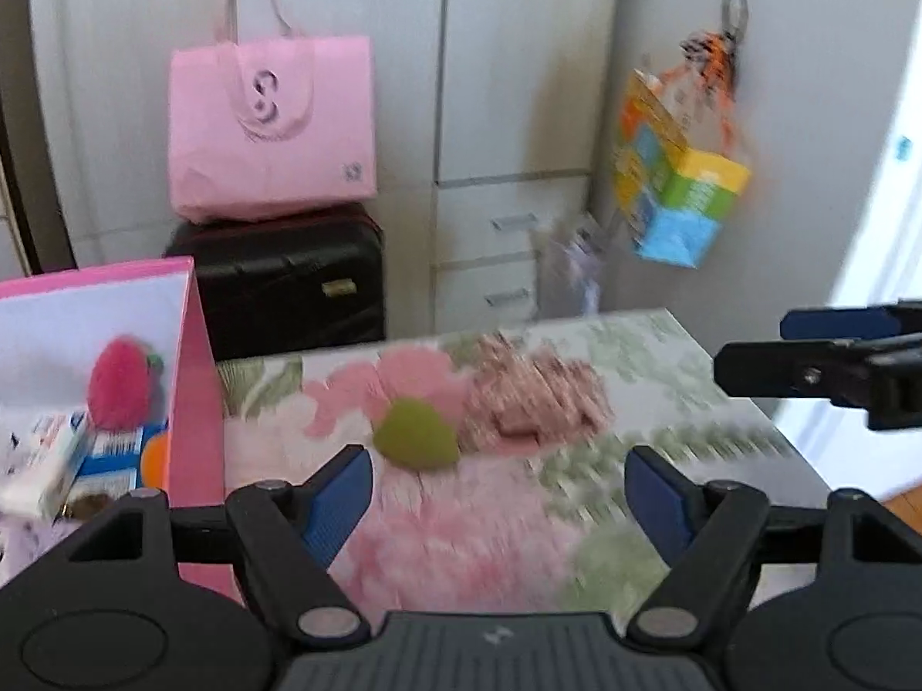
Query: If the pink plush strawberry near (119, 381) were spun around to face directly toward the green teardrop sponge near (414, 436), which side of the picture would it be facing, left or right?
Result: Right.
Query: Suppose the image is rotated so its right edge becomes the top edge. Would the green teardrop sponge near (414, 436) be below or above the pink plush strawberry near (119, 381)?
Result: Above.
